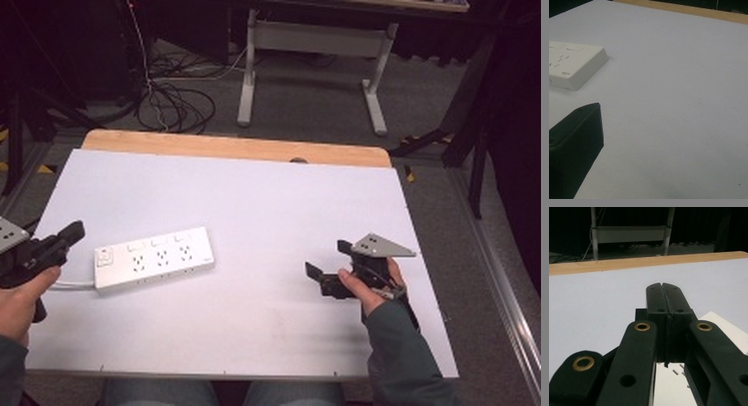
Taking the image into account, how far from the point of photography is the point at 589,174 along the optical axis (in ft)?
0.564

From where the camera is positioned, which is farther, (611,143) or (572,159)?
(611,143)

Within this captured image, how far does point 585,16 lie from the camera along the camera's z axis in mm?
511

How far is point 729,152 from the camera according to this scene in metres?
0.166

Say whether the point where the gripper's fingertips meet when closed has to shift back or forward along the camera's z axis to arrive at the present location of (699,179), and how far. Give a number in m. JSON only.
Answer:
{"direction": "forward", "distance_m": 0.041}

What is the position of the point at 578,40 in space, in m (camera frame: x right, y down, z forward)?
(-0.152, -0.129, 0.400)

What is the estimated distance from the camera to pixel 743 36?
1.041ft

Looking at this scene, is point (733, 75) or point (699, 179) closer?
point (699, 179)

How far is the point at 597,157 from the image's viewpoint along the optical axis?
183mm

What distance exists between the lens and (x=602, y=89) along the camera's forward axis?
10.37 inches

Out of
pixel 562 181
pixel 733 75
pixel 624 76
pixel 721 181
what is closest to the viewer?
pixel 562 181

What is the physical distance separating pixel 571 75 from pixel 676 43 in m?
0.189

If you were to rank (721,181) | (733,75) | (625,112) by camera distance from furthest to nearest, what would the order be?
1. (733,75)
2. (625,112)
3. (721,181)

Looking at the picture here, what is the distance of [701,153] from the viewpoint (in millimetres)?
170

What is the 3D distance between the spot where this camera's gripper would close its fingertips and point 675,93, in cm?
12.6

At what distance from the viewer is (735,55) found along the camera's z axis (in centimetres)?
27.9

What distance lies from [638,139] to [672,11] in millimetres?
433

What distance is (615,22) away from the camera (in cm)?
44.5

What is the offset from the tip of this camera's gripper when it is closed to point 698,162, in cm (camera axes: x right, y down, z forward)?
(3.1, 5.2, 5.2)

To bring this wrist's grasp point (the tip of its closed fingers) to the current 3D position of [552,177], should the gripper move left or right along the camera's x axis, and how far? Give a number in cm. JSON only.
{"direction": "left", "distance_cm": 4.7}

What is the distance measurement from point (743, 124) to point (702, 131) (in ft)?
0.147

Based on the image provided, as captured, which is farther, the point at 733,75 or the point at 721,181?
the point at 733,75

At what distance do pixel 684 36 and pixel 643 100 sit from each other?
184 mm

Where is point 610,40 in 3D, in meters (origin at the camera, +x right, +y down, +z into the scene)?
(-0.077, -0.123, 0.377)

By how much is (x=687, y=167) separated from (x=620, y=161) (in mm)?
65

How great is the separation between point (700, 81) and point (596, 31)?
11.42 inches

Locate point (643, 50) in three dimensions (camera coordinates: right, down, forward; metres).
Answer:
(-0.008, -0.088, 0.327)
